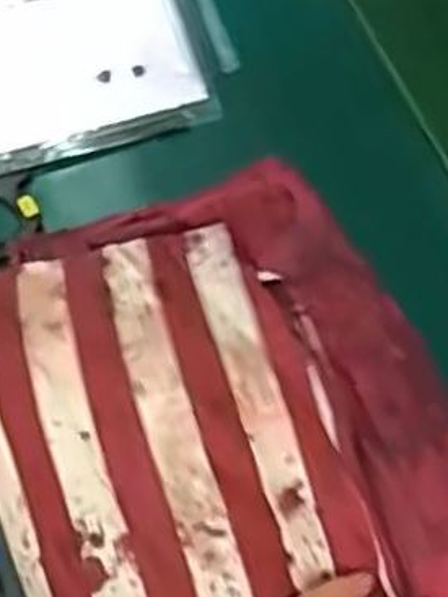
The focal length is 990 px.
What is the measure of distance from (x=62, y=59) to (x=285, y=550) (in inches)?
15.58

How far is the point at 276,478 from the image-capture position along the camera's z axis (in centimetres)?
51.3

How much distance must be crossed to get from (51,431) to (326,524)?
14.8 cm

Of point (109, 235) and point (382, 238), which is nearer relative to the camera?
point (109, 235)

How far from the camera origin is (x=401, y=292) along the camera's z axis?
747 millimetres

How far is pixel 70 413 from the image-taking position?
1.710 feet

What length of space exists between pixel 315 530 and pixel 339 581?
0.03 meters

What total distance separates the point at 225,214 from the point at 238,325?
0.286ft

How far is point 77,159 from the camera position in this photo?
0.68 m

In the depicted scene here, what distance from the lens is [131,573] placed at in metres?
0.48

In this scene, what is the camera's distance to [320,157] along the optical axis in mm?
736

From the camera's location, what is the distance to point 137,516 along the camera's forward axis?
1.625 feet

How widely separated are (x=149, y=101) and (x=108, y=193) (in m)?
0.07

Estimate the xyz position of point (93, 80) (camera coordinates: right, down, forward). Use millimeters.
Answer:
(-93, -155, 706)

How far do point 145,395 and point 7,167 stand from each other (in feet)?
0.76

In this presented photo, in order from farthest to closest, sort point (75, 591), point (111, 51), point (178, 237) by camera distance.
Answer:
1. point (111, 51)
2. point (178, 237)
3. point (75, 591)

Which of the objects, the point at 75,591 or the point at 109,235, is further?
the point at 109,235

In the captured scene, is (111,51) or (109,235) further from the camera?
(111,51)

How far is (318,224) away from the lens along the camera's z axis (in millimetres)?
610

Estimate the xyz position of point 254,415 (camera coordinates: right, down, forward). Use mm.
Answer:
(16, 60, 517)

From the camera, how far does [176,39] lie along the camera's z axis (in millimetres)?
704

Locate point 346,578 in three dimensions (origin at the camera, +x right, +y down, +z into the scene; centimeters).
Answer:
(6.1, 14.0, 50.5)

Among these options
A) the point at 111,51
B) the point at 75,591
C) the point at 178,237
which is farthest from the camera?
the point at 111,51
